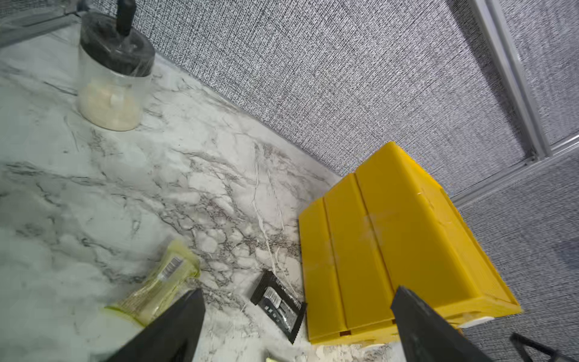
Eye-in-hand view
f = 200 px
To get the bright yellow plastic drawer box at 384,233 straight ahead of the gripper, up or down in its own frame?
Down
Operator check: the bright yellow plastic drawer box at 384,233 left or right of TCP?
Right
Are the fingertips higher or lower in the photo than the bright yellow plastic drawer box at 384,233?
Lower
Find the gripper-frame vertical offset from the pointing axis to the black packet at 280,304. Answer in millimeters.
Down: 170 millimeters
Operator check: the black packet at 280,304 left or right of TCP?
Left
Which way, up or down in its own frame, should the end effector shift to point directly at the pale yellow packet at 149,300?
Down
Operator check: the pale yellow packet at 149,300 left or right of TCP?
Left
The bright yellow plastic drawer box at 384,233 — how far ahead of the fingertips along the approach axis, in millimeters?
137 millimeters
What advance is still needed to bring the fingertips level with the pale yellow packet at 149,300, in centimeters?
6.1 centimeters
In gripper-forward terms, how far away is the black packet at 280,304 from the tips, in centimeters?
11.2 centimeters
